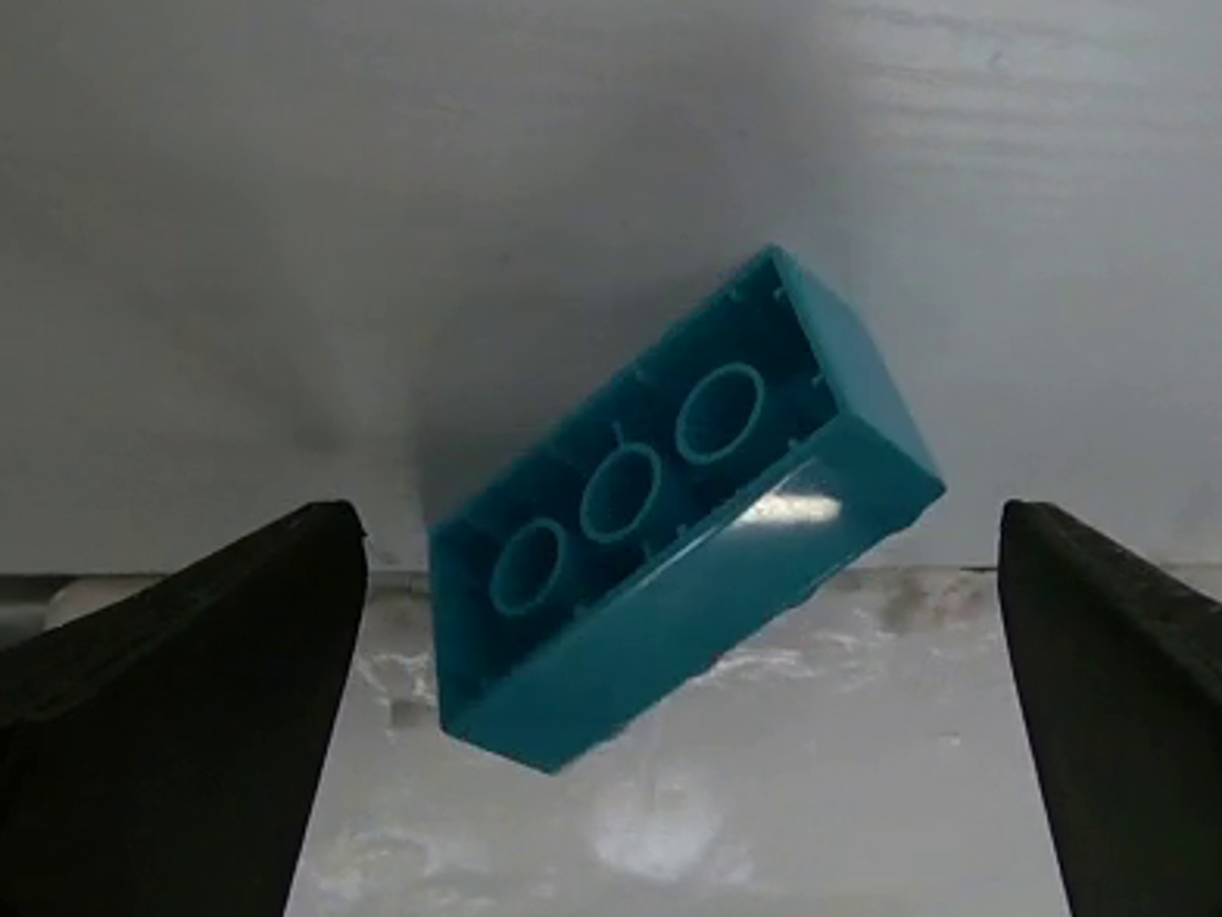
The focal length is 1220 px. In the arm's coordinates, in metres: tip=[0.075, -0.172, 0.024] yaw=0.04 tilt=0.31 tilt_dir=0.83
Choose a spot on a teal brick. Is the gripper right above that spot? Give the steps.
Teal brick: at (665, 519)
Spot straight below the gripper: (671, 528)
Offset right in the image ≈ -0.003 m
Offset up in the image ≈ 0.016 m
Image right, in the arm's axes = (cos(yaw), sin(yaw)) = (cos(0.04), sin(0.04)) = (0.999, 0.040)
Image up, in the arm's axes = (-sin(yaw), cos(yaw)) = (-0.040, 0.999)
Move = offset right × image right + offset up × image up = -0.003 × (0.999, 0.040) + 0.016 × (-0.040, 0.999) = (-0.004, 0.016) m
Goal = tip + move = (0.075, -0.172) + (-0.004, 0.016) = (0.071, -0.156) m
Length of the move = √((-0.004)² + 0.016²) = 0.016 m
Lined up (within 0.02 m)? 0.016 < 0.02, so yes
